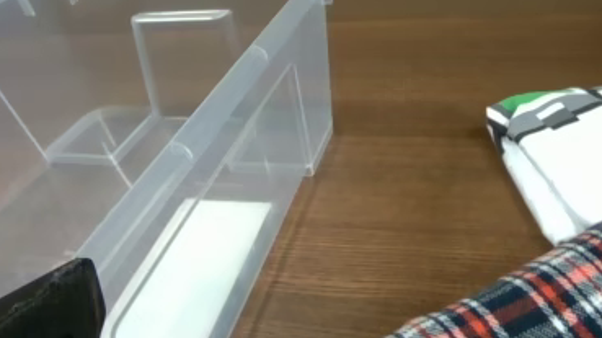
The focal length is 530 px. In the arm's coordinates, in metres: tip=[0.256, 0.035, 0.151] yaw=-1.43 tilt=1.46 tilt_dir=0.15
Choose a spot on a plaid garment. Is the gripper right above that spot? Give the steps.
Plaid garment: pixel (555, 307)
Spot straight below the gripper: below the picture
Offset right in the picture ~ 0.063 m
Offset up in the picture ~ 0.073 m
Picture right, in the arm's axes = (cos(yaw), sin(yaw)) = (cos(-1.43), sin(-1.43)) = (0.140, -0.990)
Picture up, in the arm's axes = (-sin(yaw), cos(yaw)) = (0.990, 0.140)
Move = offset right * picture right + offset up * picture up = 0.063 * (0.140, -0.990) + 0.073 * (0.990, 0.140) = (0.081, -0.052) m
Target = tip + move = (0.256, 0.035) + (0.081, -0.052) = (0.337, -0.017) m
Length of the move = sqrt(0.081**2 + (-0.052)**2) = 0.096 m
Lined up (within 0.02 m)? 0.096 >= 0.02, so no
